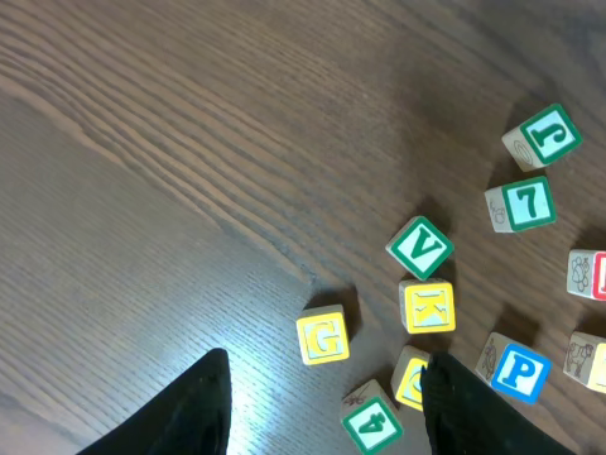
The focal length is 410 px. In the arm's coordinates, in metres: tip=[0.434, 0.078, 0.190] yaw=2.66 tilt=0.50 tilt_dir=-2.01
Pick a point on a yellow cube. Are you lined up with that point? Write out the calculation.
Yellow cube: pixel (322, 324)
Where the gripper would land: (327, 287)
Error right in the image ≈ -0.003 m
Error up in the image ≈ -0.021 m
Image right, in the arm's axes = (cos(yaw), sin(yaw)) = (cos(2.66), sin(2.66)) = (-0.886, 0.463)
Image up, in the arm's axes = (-sin(yaw), cos(yaw)) = (-0.463, -0.886)
Move = error right × image right + error up × image up = -0.003 × (-0.886, 0.463) + (-0.021) × (-0.463, -0.886) = (0.012, 0.017) m
Target = tip + move = (0.434, 0.078) + (0.012, 0.017) = (0.446, 0.095) m
Length of the move = √(0.012² + 0.017²) = 0.021 m
Lined up (within 0.02 m)? 0.021 ≥ 0.02, so no
